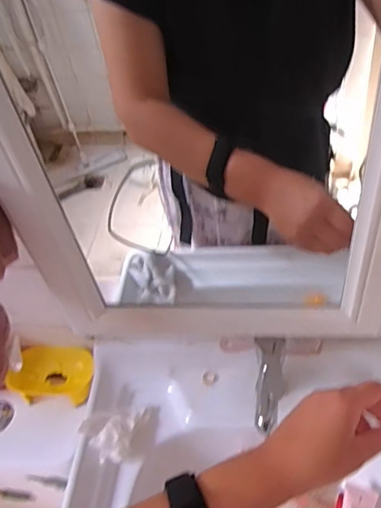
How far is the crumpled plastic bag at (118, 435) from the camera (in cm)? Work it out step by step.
Edges: (79, 430), (157, 422)
True span ≈ 12.6 cm
Span in the image = √((157 − 79)² + (430 − 422)²) = 78 px
Focal length ≈ 480 px
Distance from the camera = focal length × true span ÷ span in the image = 480 × 12.6 ÷ 78 = 77.5 cm
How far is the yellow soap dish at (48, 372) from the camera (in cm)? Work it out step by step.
Edges: (5, 375), (93, 375)
True span ≈ 15.3 cm
Span in the image = 93 − 5 = 88 px
Distance from the camera = focal length × true span ÷ span in the image = 480 × 15.3 ÷ 88 = 83.5 cm
